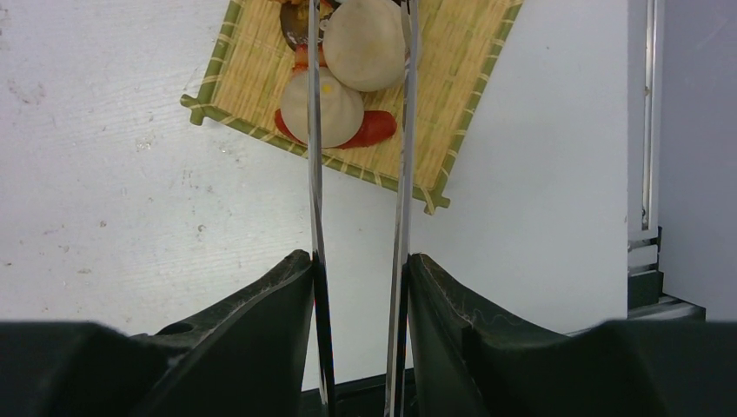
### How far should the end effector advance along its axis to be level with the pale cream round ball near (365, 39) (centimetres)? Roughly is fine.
15cm

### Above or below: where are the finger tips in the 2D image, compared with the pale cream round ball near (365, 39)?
Below

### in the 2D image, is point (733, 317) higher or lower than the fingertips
Lower

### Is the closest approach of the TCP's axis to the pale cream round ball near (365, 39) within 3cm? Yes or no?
Yes

